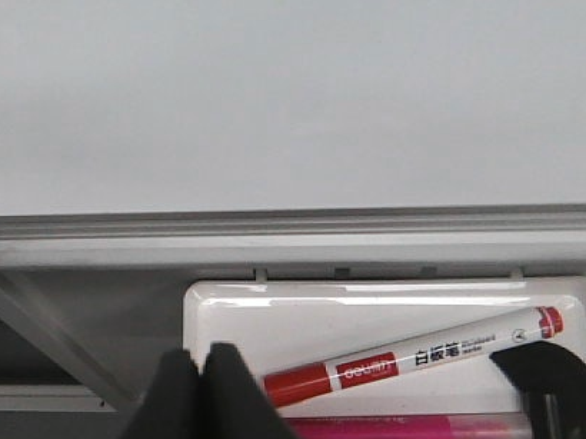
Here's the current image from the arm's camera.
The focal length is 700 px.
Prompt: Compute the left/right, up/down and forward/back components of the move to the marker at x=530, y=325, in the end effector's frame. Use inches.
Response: 6.2 in right; 3.8 in down; 7.6 in forward

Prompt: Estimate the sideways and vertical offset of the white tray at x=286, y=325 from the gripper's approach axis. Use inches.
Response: 1.7 in right; 4.2 in down

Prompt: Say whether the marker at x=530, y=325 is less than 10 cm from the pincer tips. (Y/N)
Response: N

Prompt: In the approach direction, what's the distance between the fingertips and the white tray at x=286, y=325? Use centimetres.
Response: around 21.1 cm

